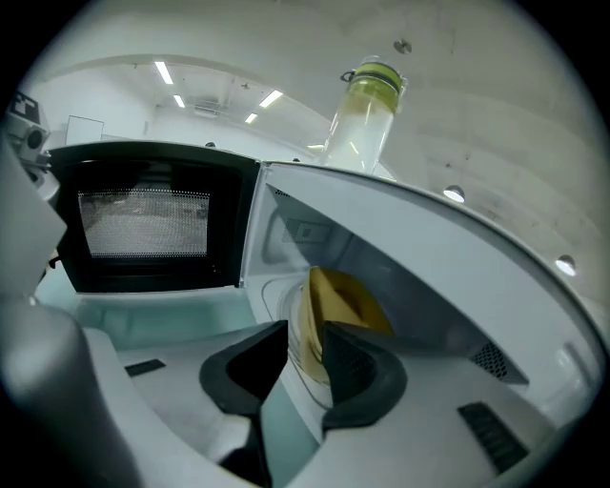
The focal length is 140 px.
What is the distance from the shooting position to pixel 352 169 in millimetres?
133

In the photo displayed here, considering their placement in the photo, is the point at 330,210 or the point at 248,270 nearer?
the point at 330,210

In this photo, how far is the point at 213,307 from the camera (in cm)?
22.7

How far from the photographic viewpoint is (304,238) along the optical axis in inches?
12.93

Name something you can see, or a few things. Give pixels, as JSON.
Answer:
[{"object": "yellow round plastic container", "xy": [348, 301]}]

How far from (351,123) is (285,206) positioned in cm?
15.6

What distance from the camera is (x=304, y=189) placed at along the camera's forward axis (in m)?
0.110

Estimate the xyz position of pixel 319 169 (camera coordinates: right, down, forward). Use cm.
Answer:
(1.1, -5.6, 9.4)

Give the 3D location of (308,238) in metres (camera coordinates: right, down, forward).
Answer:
(0.010, -0.021, 0.335)

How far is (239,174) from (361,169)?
160mm

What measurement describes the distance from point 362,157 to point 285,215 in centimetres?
16.3

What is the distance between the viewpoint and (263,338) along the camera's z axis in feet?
0.237

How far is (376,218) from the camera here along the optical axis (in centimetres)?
6.1

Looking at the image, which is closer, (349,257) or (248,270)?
(248,270)

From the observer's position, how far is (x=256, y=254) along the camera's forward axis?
0.844 feet

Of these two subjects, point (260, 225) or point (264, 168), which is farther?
point (260, 225)

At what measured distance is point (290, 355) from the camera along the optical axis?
16.8 cm

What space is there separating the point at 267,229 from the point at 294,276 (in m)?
0.126
